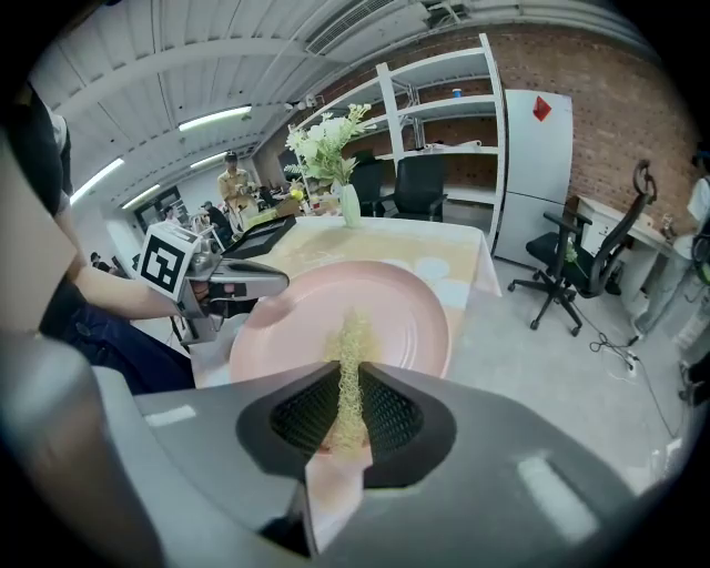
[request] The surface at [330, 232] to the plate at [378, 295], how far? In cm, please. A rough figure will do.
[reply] 34 centimeters
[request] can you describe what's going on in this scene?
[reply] a gripper is holding a strand of pale yellow-green, noodle-like stuff over a pink plate on a table, with a vase of white flowers behind it. someone on the left has another gripper device near the plate. the room around them has white shelves, a fridge, office chairs, a brick wall and a few people in the background.
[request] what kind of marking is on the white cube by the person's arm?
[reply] a black and white square fiducial marker
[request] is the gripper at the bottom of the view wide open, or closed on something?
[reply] closed on something
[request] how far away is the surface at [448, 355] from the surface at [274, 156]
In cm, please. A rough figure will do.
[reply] 503 centimeters
